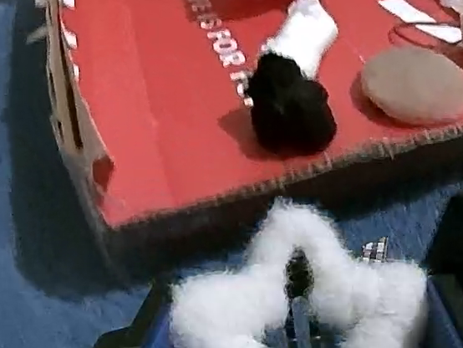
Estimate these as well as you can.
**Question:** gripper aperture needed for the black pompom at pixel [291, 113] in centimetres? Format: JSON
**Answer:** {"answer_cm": 3.2}

